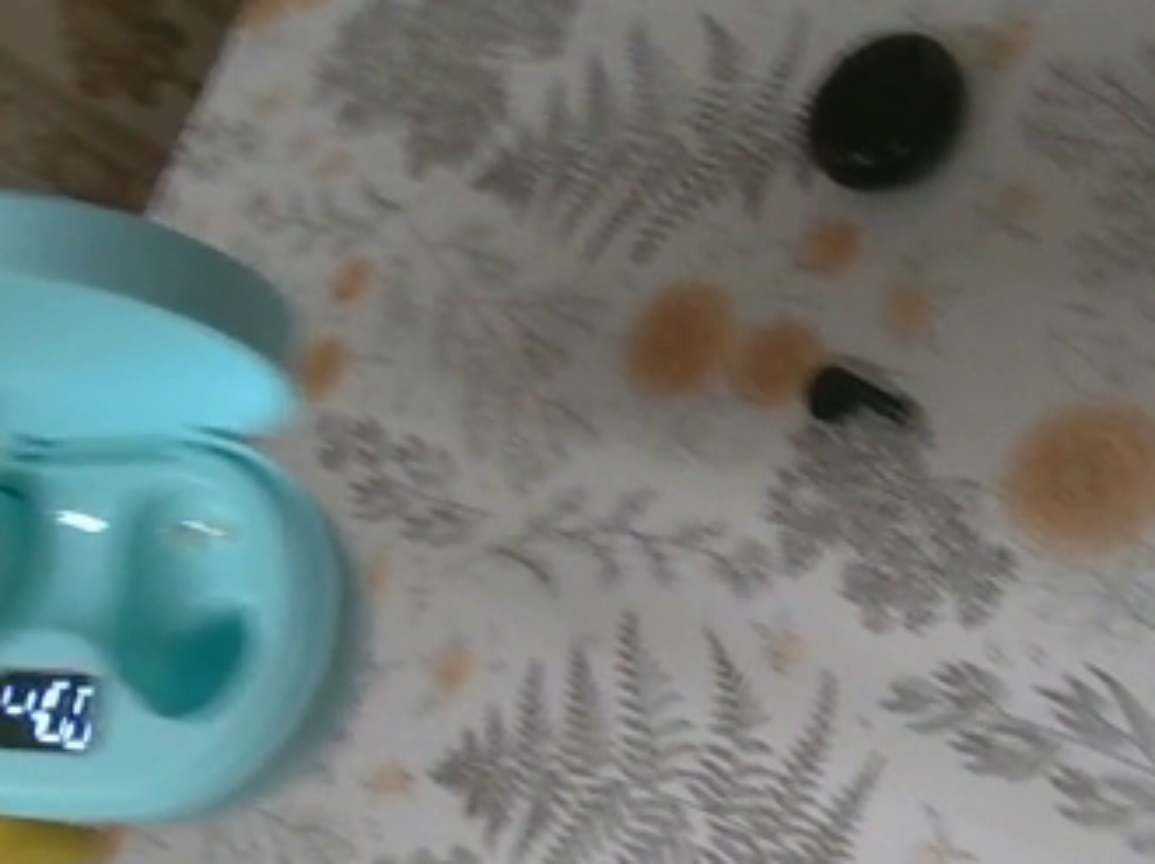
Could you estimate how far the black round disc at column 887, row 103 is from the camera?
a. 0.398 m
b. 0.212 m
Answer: a
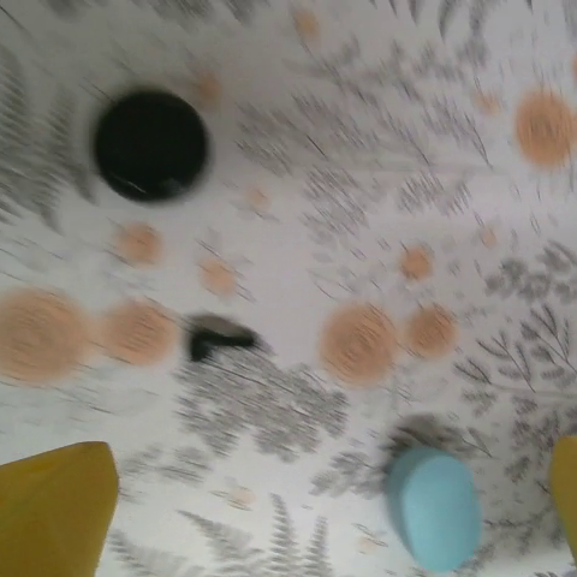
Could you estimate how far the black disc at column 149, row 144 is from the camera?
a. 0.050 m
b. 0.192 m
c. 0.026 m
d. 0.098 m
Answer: b
